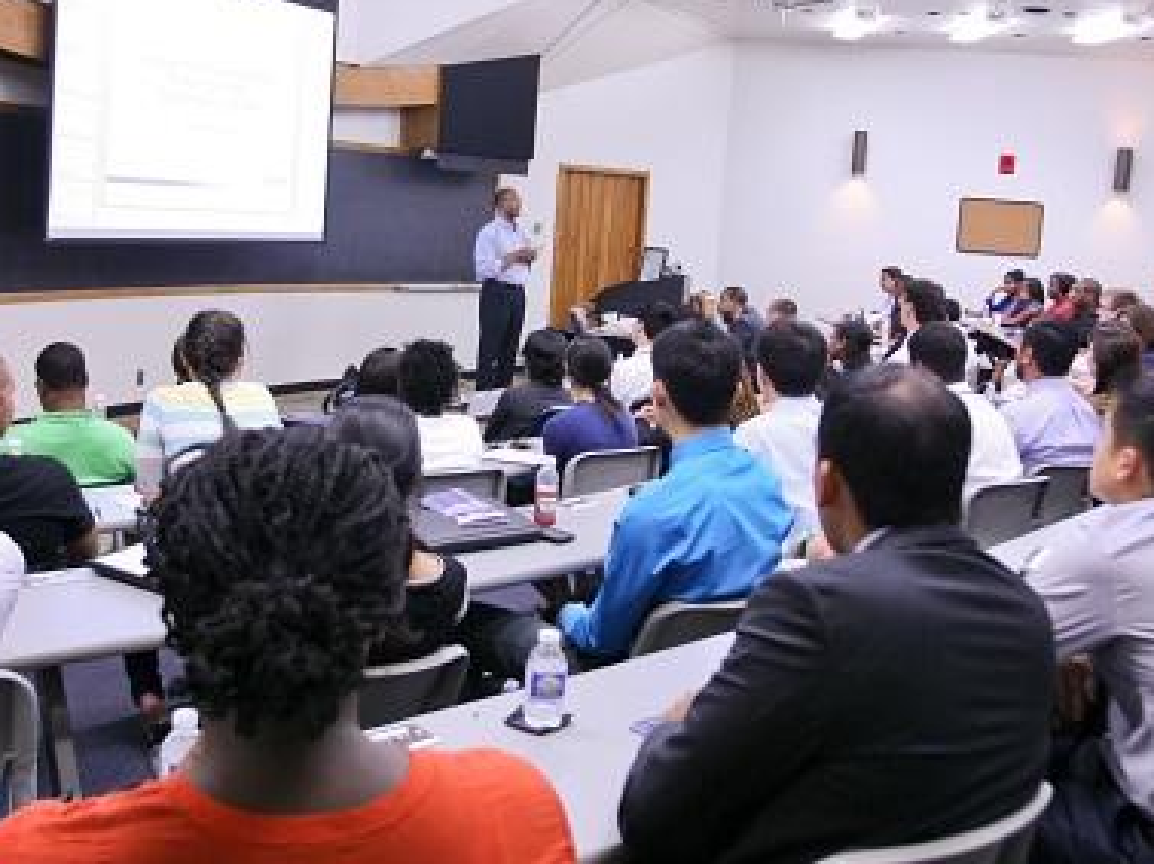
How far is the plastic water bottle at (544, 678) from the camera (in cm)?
231.1
